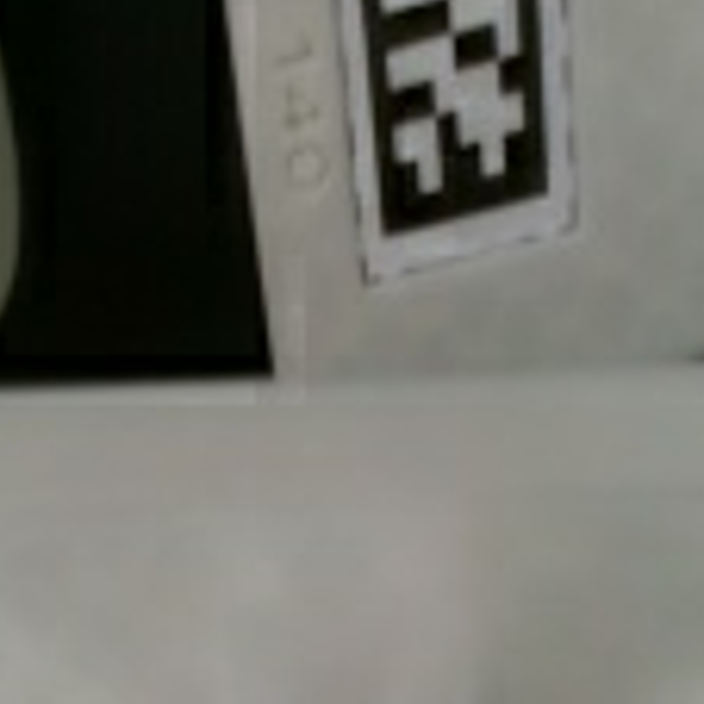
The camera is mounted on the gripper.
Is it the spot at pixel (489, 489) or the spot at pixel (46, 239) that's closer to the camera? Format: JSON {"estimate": "spot at pixel (489, 489)"}
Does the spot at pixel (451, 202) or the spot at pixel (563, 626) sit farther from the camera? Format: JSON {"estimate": "spot at pixel (451, 202)"}
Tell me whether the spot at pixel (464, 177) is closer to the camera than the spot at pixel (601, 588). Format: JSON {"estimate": false}
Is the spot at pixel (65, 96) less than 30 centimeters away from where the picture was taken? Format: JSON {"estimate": true}
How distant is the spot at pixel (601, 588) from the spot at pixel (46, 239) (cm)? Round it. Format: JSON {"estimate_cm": 9}
